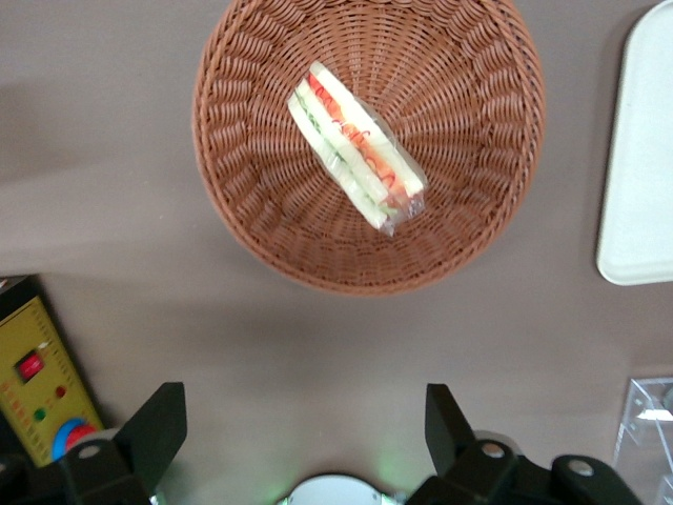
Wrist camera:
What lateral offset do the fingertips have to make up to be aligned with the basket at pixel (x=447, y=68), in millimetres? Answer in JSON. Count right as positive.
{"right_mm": 107}

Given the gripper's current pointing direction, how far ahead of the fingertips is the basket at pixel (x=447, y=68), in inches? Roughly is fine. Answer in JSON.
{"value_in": 9}

